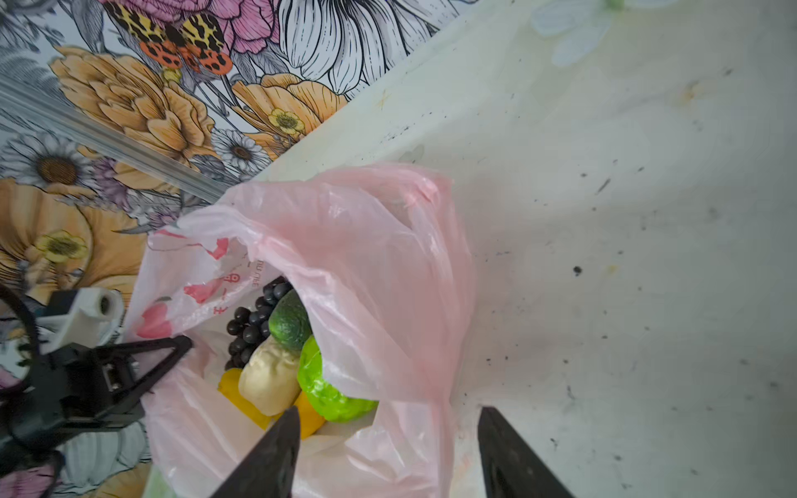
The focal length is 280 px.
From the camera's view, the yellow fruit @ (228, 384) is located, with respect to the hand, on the left.
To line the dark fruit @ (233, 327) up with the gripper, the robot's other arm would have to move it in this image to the right.
